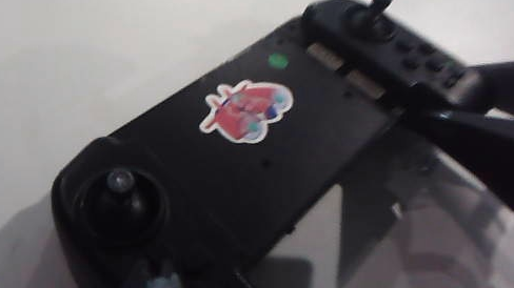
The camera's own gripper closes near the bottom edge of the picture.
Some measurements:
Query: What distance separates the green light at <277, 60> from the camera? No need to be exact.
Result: about 10 inches
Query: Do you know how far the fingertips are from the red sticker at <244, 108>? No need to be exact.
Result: about 6 inches
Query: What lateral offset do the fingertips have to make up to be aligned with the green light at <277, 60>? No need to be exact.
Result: 2 inches right
